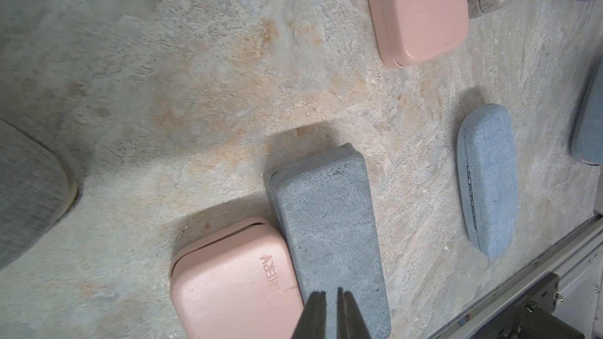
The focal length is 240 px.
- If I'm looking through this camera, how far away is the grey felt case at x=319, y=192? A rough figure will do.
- 15 cm.
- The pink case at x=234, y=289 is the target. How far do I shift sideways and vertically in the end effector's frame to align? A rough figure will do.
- Left by 6 cm, down by 4 cm.
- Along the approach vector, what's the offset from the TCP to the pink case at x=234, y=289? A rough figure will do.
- 4 cm.
